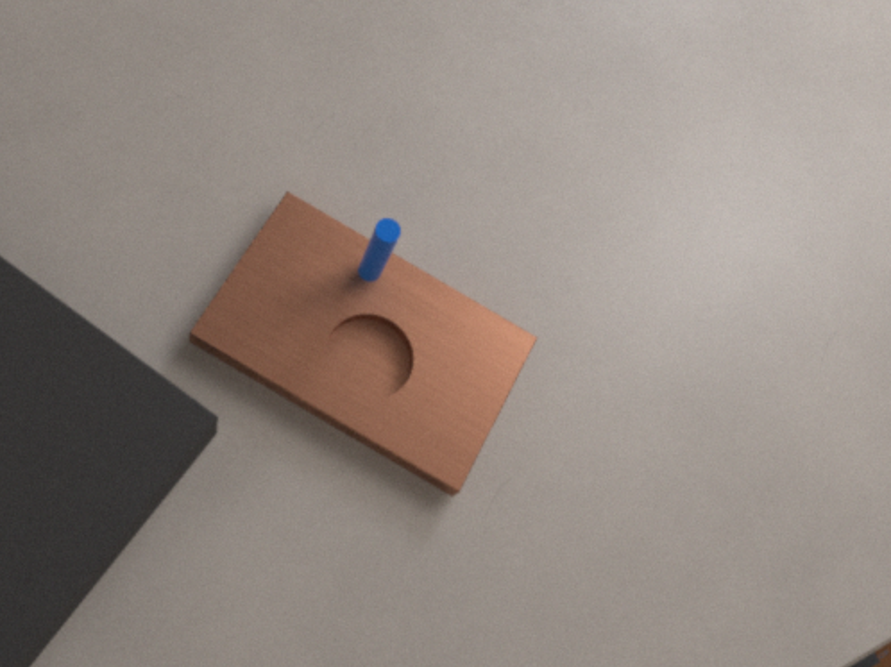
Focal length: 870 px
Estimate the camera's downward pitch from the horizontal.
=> approx. 65 deg
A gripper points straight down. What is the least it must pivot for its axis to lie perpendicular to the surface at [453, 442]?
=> approx. 0 deg
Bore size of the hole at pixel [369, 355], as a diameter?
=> approx. 3 centimetres
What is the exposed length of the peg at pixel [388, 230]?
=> approx. 3 centimetres
